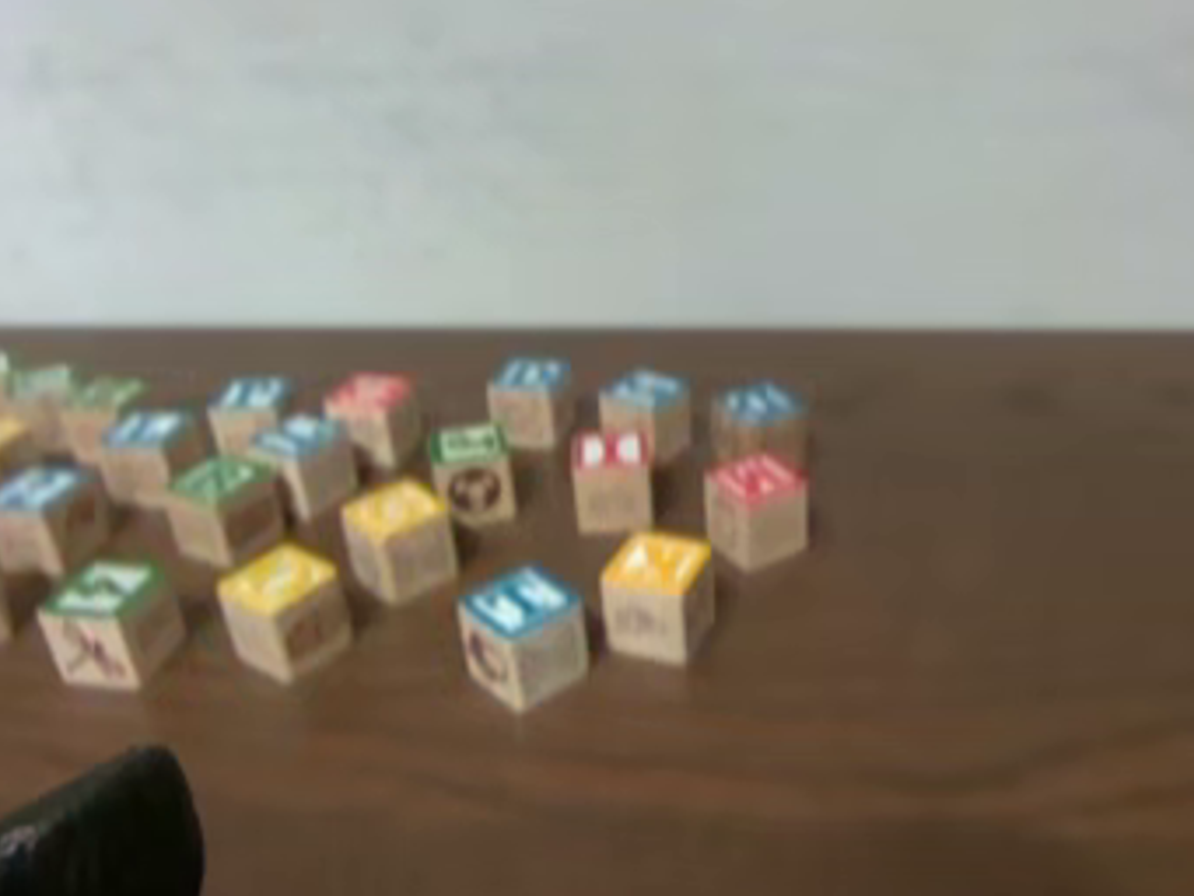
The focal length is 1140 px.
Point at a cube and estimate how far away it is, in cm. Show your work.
Position in the image: (523, 621)
Edges: (498, 583), (554, 696)
Span in the image = √((554 - 498)² + (696 - 583)²) = 126 px
Actual span ≈ 4.1 cm
Distance from the camera = focal length · actual span / span in the image = 1140 · 4.1 / 126 = 37.1 cm
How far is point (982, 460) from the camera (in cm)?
49.8
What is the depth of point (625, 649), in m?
0.390
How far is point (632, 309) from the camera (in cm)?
63.2
